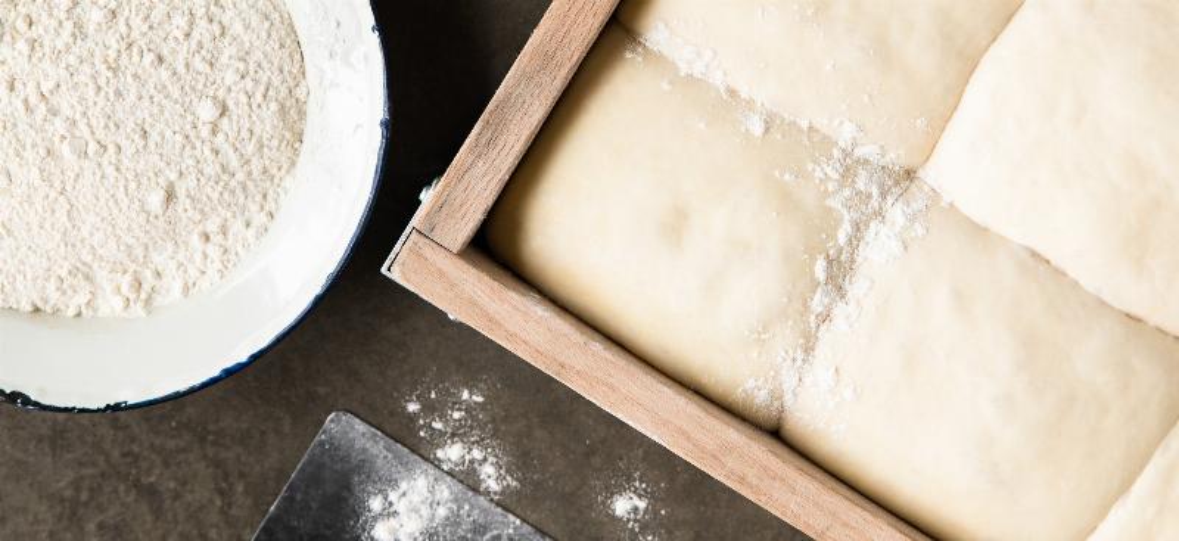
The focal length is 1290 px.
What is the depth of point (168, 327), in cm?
52.1
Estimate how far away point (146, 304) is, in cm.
52.2
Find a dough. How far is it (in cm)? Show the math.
Position in the image: (672, 224)
Edge pixels: (566, 95), (778, 404)
Size in pixels = √((778 − 566)² + (404 − 95)²) = 375 px
Actual size ≈ 13.0 cm
Distance from the camera = focal length × actual size / size in pixels = 1290 × 13.0 / 375 = 44.7 cm
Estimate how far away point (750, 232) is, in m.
0.445
